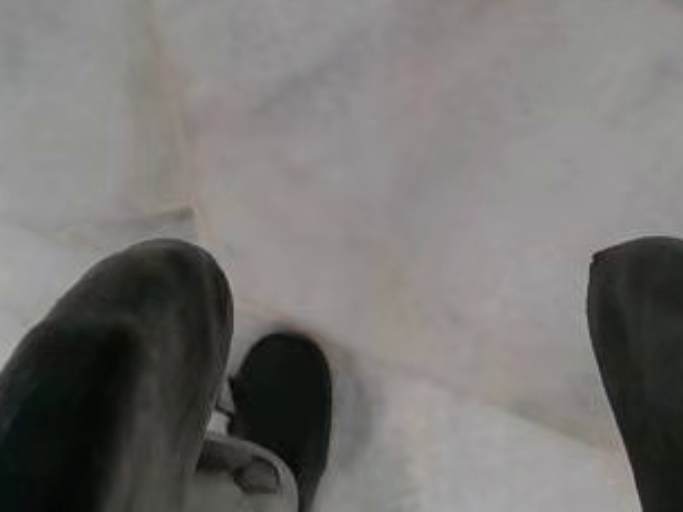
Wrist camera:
### Farther one, the surface at column 595, row 339 or the surface at column 87, row 446?
A: the surface at column 595, row 339
B: the surface at column 87, row 446
A

### the depth at the surface at column 441, row 252?
A: 1.365 meters
B: 0.668 meters
B

### Report the depth value at the surface at column 575, row 56.
A: 0.304 meters
B: 0.666 meters
C: 0.450 meters
D: 0.205 meters
B

### At what distance from the camera does the surface at column 610, row 128 appear?
A: 0.664 meters
B: 0.408 meters
A

### Give me the depth of the surface at column 312, row 379.
A: 0.653 meters
B: 1.342 meters
C: 0.318 meters
D: 0.155 meters
A

### camera to the surface at column 285, row 208 distance pls
A: 1.048 meters
B: 2.530 meters
C: 0.674 meters
D: 1.628 meters
C

### Estimate the true distance between the surface at column 575, row 56 and the surface at column 285, row 208.
A: 0.086 meters
B: 0.146 meters
C: 0.247 meters
D: 0.420 meters
C

